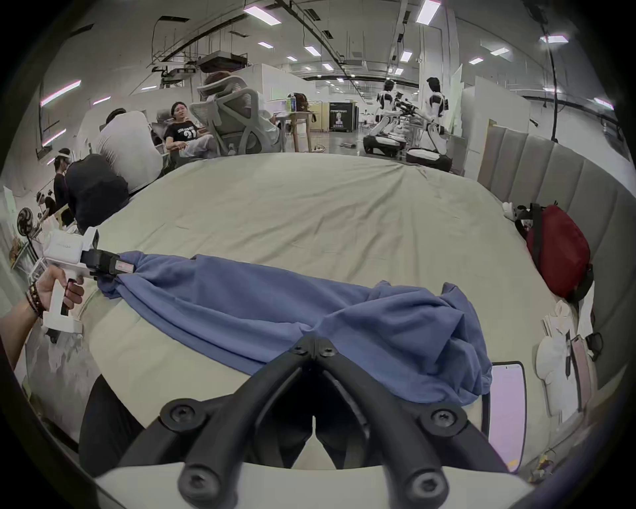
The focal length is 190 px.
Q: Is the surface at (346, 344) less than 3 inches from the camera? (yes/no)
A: no
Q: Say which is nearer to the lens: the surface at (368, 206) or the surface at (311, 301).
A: surface at (311, 301)
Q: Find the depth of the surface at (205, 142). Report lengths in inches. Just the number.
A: 50.6
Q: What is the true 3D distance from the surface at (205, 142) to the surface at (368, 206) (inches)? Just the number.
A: 65.5
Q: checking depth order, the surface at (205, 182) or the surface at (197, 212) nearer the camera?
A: surface at (197, 212)
